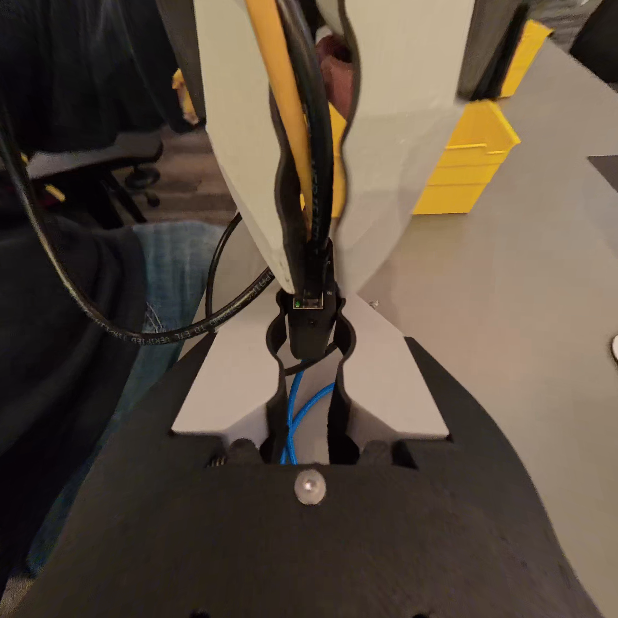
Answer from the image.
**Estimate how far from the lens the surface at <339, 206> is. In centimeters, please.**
37.4 cm

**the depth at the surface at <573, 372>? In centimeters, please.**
25.0 cm

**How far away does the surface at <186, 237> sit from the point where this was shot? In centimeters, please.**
41.1 cm

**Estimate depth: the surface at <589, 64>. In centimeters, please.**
86.0 cm

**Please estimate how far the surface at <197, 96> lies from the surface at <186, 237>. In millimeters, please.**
380 mm

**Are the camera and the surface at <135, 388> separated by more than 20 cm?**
yes

